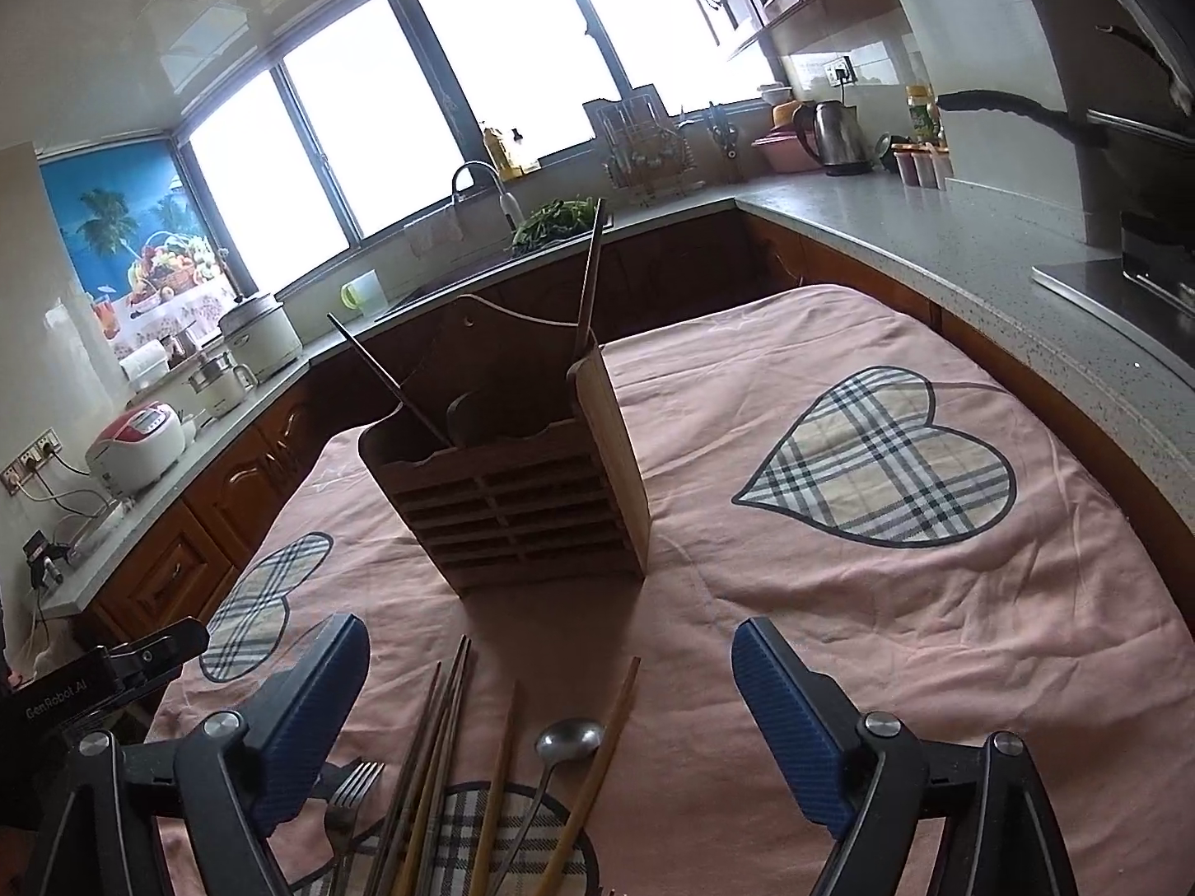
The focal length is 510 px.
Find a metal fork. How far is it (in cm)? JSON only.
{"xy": [347, 801], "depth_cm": 23.9}
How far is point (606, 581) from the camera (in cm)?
32.1
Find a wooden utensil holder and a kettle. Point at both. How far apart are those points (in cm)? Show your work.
Wooden utensil holder: pixel (520, 484), depth: about 28.8 cm
Kettle: pixel (837, 134), depth: about 97.8 cm
Gap in the image plane: about 125.0 cm
Depth gap = 97.8 - 28.8 = 69.0 cm
Distance = sqrt(gap in the image plane^2 + depth gap^2) = sqrt(125.0^2 + 69.0^2) = 142.8 cm
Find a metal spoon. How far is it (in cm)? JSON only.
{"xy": [567, 739], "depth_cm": 23.2}
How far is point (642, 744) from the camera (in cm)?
21.7
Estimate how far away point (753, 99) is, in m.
1.428
